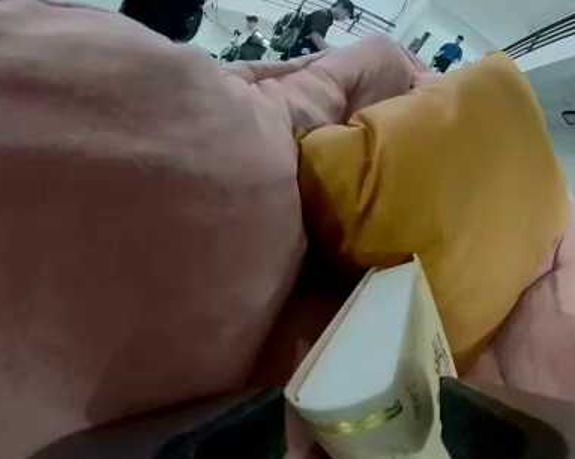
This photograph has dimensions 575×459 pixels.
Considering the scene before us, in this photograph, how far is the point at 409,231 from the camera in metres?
0.172

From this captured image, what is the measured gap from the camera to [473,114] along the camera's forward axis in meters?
0.177

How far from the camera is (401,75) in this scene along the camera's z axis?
372 millimetres

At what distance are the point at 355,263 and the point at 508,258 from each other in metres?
0.203

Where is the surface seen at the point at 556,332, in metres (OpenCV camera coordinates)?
(0.373, 0.134, 0.149)

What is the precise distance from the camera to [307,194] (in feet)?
0.602

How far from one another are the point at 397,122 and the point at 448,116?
0.057 meters

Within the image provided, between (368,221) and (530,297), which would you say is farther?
(530,297)

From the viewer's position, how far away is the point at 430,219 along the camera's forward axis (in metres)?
0.169

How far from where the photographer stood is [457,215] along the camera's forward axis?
0.557ft

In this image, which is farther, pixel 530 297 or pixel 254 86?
pixel 530 297

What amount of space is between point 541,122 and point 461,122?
8.79 inches

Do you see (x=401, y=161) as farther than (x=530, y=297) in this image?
No

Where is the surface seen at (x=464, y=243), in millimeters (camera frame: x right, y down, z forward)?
(166, 8, 172)

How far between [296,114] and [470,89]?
19.8cm

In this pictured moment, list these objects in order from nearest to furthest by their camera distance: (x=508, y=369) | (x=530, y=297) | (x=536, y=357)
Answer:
(x=536, y=357) < (x=508, y=369) < (x=530, y=297)

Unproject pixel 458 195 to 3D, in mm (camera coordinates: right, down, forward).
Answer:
(152, -38, 170)

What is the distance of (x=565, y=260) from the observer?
0.699ft

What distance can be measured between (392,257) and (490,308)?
0.532 ft

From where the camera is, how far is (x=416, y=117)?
0.587 feet

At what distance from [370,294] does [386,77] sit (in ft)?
1.263

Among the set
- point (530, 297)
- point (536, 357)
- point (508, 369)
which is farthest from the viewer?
point (530, 297)

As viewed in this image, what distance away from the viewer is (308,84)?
0.247 meters
